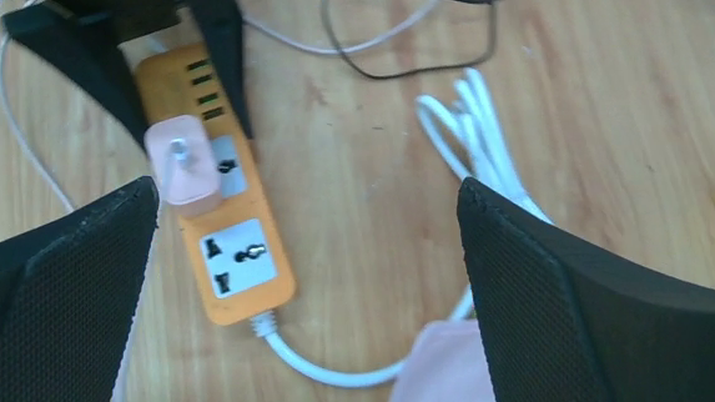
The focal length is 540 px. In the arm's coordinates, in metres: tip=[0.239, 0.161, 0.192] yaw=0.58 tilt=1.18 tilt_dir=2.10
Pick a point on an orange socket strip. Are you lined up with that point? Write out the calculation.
Orange socket strip: pixel (179, 86)
Going straight down, the gripper lands at: (286, 241)
Gap right in the picture ≈ -0.064 m
Gap up in the picture ≈ 0.087 m
Picture right, in the arm's axes = (cos(yaw), sin(yaw)) = (cos(0.58), sin(0.58)) = (0.836, 0.548)
Picture up, in the arm's axes = (-sin(yaw), cos(yaw)) = (-0.548, 0.836)
Move = gap right × picture right + gap up × picture up = -0.064 × (0.836, 0.548) + 0.087 × (-0.548, 0.836) = (-0.101, 0.038) m
Target = tip + move = (0.239, 0.161) + (-0.101, 0.038) = (0.138, 0.199) m
Length of the move = √((-0.101)² + 0.038²) = 0.108 m
Lined up (within 0.02 m)? 0.108 ≥ 0.02, so no
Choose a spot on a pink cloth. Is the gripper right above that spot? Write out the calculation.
Pink cloth: pixel (443, 390)
Going straight down, the gripper lands at: (286, 241)
Gap right in the picture ≈ 0.089 m
Gap up in the picture ≈ -0.079 m
Picture right, in the arm's axes = (cos(yaw), sin(yaw)) = (cos(0.58), sin(0.58)) = (0.836, 0.548)
Picture up, in the arm's axes = (-sin(yaw), cos(yaw)) = (-0.548, 0.836)
Move = gap right × picture right + gap up × picture up = 0.089 × (0.836, 0.548) + (-0.079) × (-0.548, 0.836) = (0.118, -0.017) m
Target = tip + move = (0.239, 0.161) + (0.118, -0.017) = (0.357, 0.144) m
Length of the move = √(0.118² + (-0.017)²) = 0.119 m
Lined up (within 0.02 m)? 0.119 ≥ 0.02, so no
